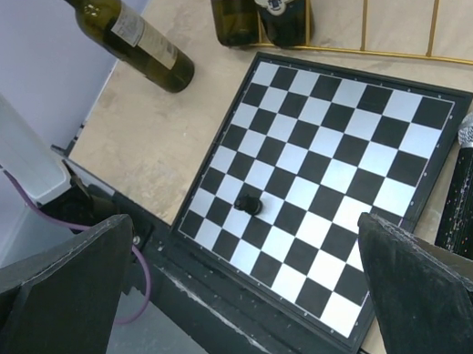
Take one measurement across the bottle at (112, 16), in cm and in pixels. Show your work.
True span ≈ 7.0 cm
Edges: (93, 40), (123, 3)
Span in the image = √((123 - 93)² + (40 - 3)²) = 48 px
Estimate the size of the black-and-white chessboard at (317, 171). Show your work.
True span ≈ 31.1 cm
Edges: (261, 296), (363, 73)
Span in the image = √((363 - 261)² + (296 - 73)²) = 245 px
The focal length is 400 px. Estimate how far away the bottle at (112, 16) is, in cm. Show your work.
Depth = focal length · true span / span in the image = 400 · 7.0 / 48 = 58.3 cm
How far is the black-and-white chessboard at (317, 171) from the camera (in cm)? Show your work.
Depth = focal length · true span / span in the image = 400 · 31.1 / 245 = 50.8 cm
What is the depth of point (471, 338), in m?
0.079
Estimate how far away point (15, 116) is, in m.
0.471
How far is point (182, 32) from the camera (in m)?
0.763
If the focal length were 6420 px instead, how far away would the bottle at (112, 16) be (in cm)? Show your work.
Depth = focal length · true span / span in the image = 6420 · 7.0 / 48 = 936.2 cm
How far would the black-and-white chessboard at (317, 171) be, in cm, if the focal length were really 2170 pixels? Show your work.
Depth = focal length · true span / span in the image = 2170 · 31.1 / 245 = 275.5 cm
